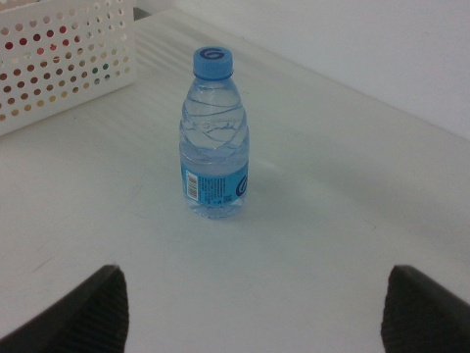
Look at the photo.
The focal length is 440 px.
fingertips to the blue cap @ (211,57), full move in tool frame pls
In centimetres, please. Left by 2.6 cm / up by 3.8 cm / forward by 25.3 cm.
